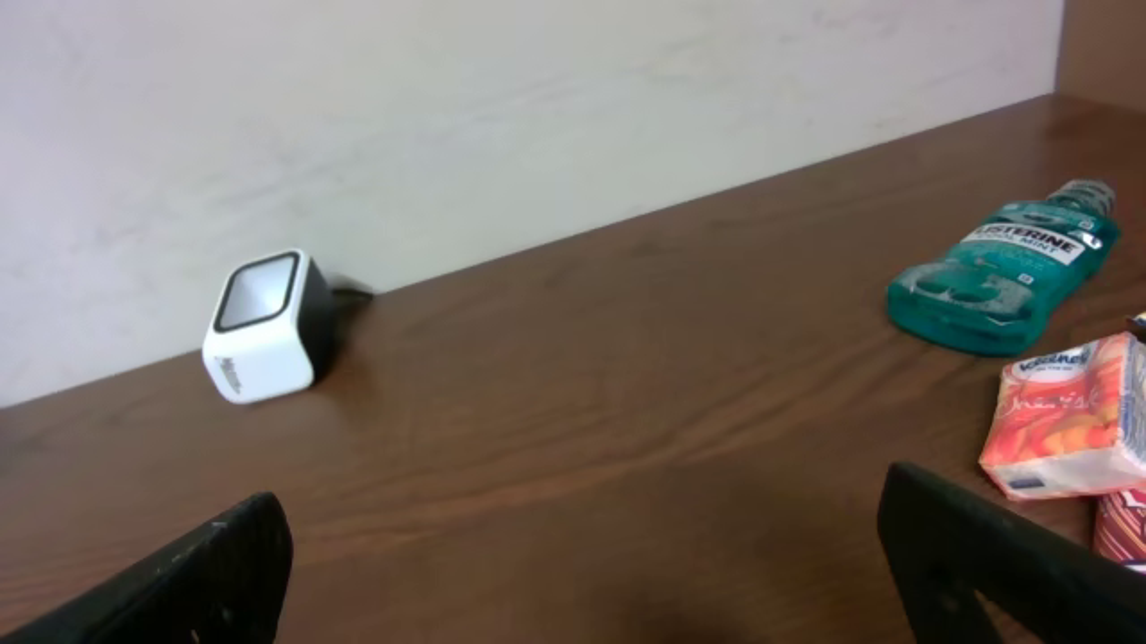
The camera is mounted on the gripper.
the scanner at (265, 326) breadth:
11.4 cm
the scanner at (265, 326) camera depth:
47.4 cm
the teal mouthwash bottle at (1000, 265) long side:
14.1 cm
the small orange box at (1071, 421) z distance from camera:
23.2 cm
